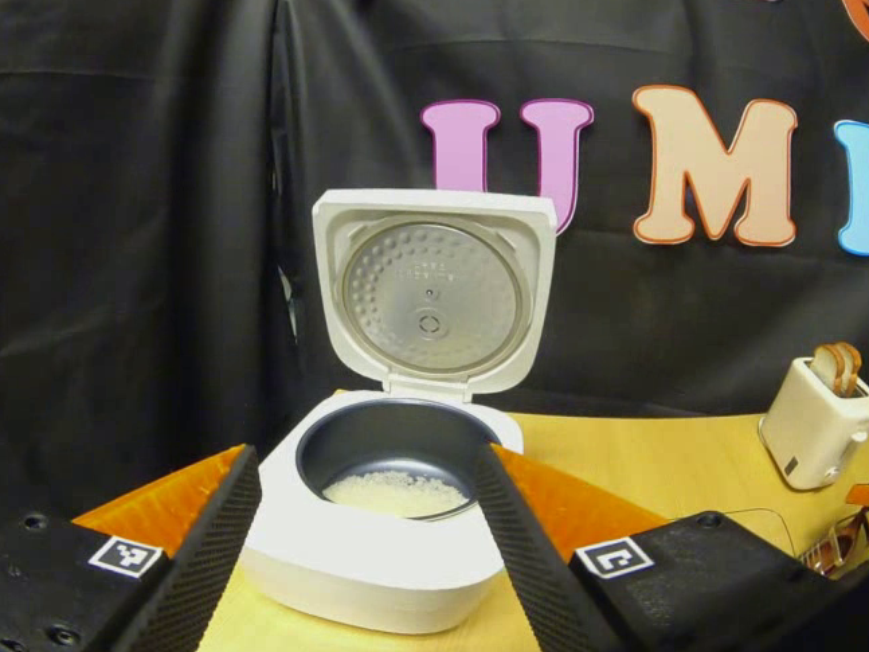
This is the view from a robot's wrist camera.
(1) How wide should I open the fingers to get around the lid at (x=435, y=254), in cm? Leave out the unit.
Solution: 22.2
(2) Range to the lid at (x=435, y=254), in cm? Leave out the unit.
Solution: 38.7
